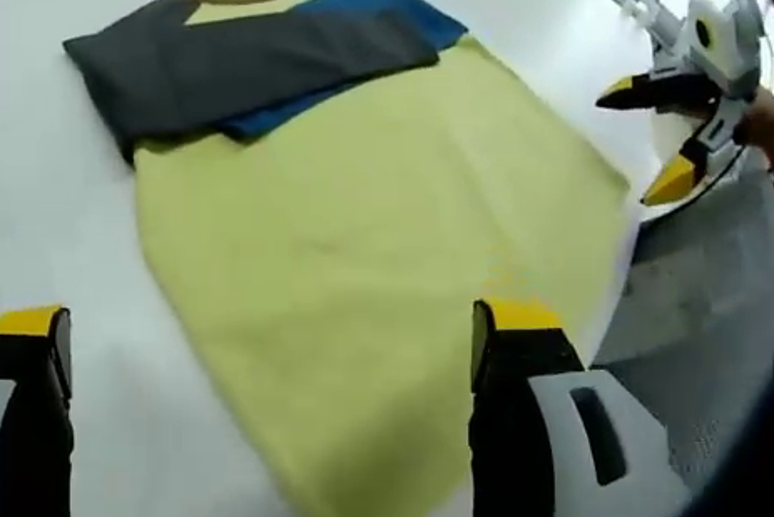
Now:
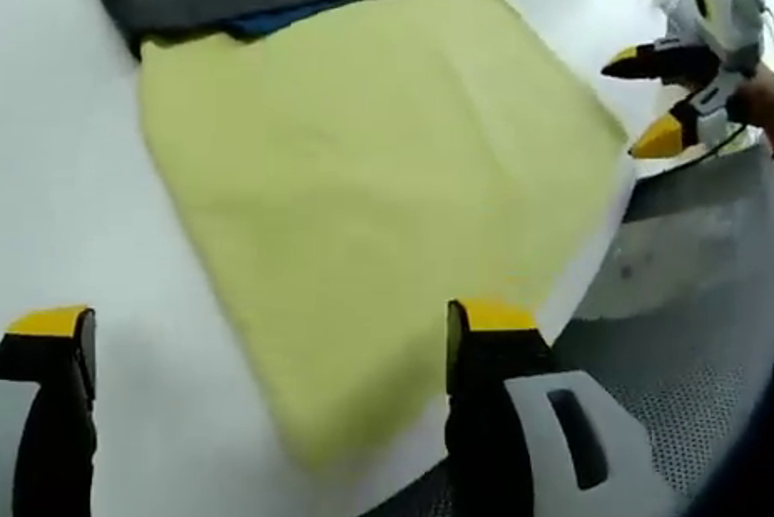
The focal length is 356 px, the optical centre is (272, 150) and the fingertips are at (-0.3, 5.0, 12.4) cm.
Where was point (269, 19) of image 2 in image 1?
[268, 115]
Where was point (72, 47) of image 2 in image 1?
[60, 143]
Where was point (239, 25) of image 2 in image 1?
[237, 126]
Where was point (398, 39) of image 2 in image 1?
[400, 125]
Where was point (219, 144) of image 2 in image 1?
[223, 264]
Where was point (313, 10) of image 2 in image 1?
[313, 101]
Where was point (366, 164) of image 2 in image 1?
[374, 270]
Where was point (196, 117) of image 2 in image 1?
[197, 235]
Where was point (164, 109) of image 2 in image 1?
[162, 225]
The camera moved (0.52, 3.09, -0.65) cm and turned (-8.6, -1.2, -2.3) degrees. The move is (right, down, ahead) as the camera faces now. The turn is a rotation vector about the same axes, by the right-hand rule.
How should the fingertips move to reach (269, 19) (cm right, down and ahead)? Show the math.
Match in image 1: (268, 115)
Lens distortion: too large to triangulate
Depth ≈ 22.1 cm
Right of the camera ≈ -0.2 cm
Down from the camera ≈ -8.6 cm
From the fingertips = (right, down, depth) − fingertips = (-0.2, -8.6, 22.1) − (-0.3, 5.0, 12.4) = (0.1, -13.6, 9.7) cm
Between the fingers? no
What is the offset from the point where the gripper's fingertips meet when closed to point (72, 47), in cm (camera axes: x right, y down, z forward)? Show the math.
Match in image 1: (60, 143)
Lens distortion: too large to triangulate
Depth ≈ 20.4 cm
Right of the camera ≈ -13.4 cm
Down from the camera ≈ -6.9 cm
From the fingertips = (right, down, depth) − fingertips = (-13.4, -6.9, 20.4) − (-0.3, 5.0, 12.4) = (-13.1, -11.9, 8.0) cm
Between the fingers? no
